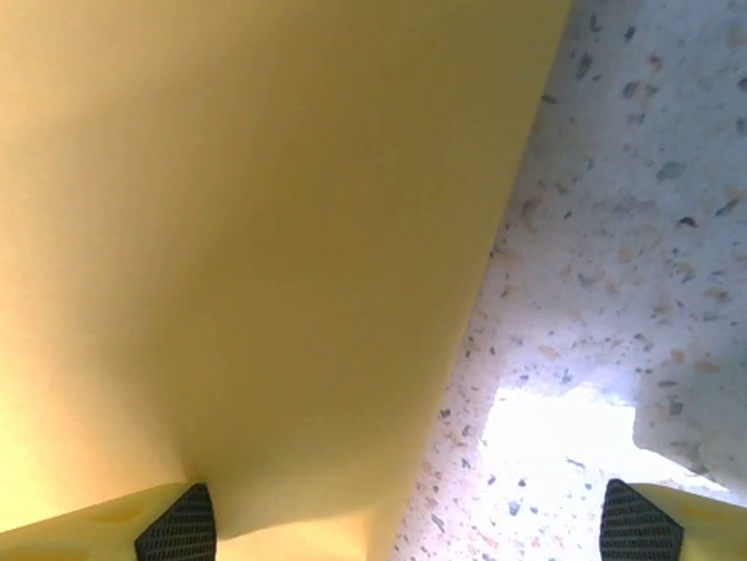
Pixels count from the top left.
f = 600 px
The paper at <216, 150> — how much sideways and how much up or down to line up? A rough figure will do. Tell me briefly. Answer: Shift 28 millimetres left and 52 millimetres up.
What's the forward offset of the paper at <216, 150> from the fingertips along the tool axis? A rough figure will do. Tell me briefly. Answer: Approx. 18 millimetres.
